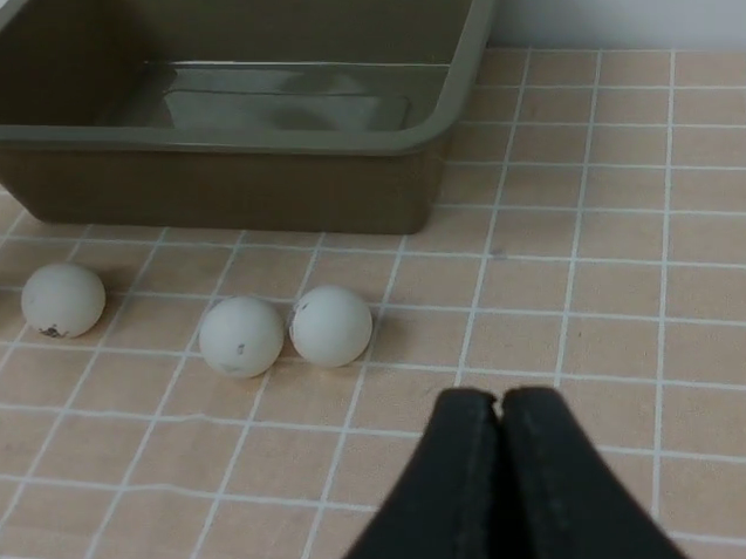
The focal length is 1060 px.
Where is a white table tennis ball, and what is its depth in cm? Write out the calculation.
Position in the image: (63, 297)
Edges: (59, 336), (68, 264)
Size in the image = sqrt((68 - 59)^2 + (336 - 264)^2) = 73 px
True size ≈ 3.7 cm
Distance = focal length * true size / size in the image = 1060 * 3.7 / 73 = 53.7 cm
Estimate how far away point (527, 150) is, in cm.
63.9
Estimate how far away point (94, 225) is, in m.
0.635
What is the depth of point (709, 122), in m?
0.639
